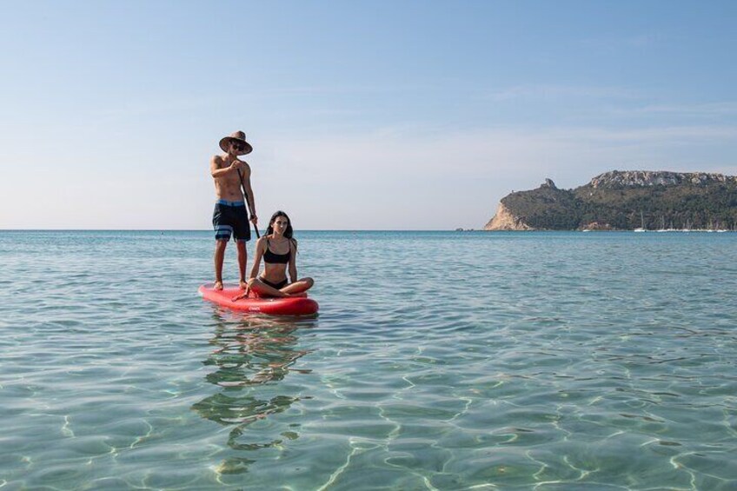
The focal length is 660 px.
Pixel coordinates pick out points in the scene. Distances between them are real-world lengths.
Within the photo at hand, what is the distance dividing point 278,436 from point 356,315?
6.25 m

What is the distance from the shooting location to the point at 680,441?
4.50 metres

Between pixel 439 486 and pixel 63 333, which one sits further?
pixel 63 333

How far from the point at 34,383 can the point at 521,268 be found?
2015 centimetres

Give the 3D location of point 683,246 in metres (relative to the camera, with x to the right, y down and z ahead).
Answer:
(26.58, 0.07, 55.38)

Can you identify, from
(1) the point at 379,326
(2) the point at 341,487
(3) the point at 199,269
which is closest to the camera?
(2) the point at 341,487

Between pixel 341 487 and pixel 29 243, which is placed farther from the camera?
pixel 29 243

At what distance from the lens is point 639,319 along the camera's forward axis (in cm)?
1023

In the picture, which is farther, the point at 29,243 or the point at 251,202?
the point at 29,243

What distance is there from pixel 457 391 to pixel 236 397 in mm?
1894

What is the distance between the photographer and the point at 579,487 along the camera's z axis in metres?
3.73

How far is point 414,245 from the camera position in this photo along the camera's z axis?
65.8 meters

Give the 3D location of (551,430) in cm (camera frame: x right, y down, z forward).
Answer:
(130, 132, 468)

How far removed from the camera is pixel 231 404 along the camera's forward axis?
5215 millimetres

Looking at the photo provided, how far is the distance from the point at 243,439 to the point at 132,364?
110 inches

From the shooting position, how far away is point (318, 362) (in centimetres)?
689

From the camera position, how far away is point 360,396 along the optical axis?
5539 mm

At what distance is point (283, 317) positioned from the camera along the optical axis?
32.6 ft

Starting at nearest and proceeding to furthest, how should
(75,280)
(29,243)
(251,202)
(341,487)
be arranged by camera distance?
(341,487) → (251,202) → (75,280) → (29,243)

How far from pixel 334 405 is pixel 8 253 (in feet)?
125

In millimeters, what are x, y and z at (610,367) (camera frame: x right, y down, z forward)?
(2493, 1253, 6762)

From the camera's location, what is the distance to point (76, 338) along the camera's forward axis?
26.9ft

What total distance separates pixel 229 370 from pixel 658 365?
4399mm
